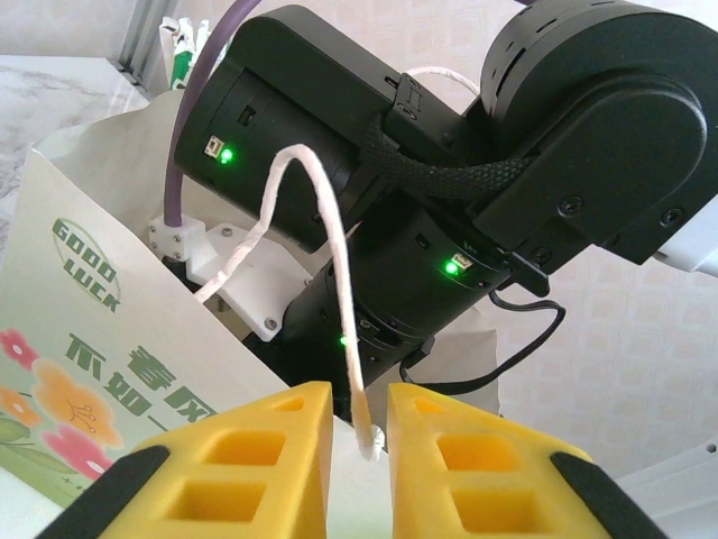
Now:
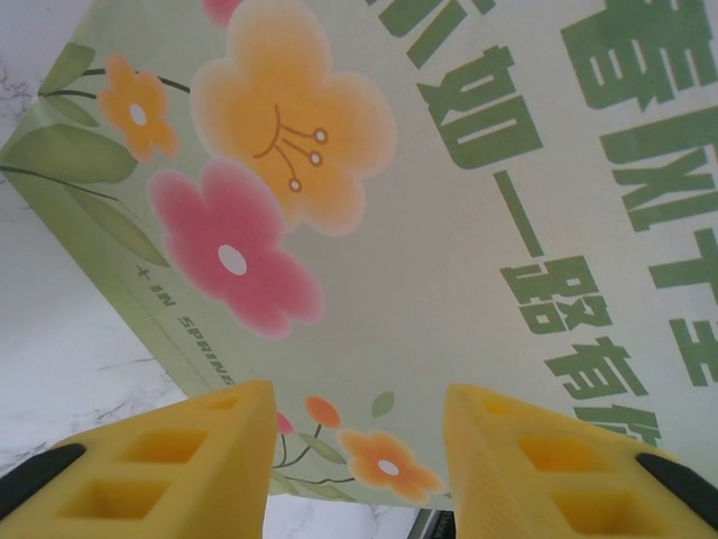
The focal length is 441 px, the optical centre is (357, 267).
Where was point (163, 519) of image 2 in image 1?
on the gripper
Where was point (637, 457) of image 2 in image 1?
on the gripper
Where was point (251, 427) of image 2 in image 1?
on the gripper
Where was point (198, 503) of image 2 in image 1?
on the gripper
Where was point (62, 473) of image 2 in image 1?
on the gripper
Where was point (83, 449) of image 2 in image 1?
on the gripper
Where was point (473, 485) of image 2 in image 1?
on the gripper
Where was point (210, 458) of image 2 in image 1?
on the gripper
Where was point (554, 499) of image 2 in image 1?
on the gripper
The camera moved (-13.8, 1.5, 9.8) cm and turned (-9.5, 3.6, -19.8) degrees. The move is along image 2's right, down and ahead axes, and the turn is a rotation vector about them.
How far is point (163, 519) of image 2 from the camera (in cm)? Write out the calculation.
Match in image 1: it moves with the camera, so can't triangulate
Estimated depth ≈ 4.9 cm
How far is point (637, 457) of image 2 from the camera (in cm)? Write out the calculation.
Match in image 1: it moves with the camera, so can't triangulate
Estimated depth ≈ 6.1 cm
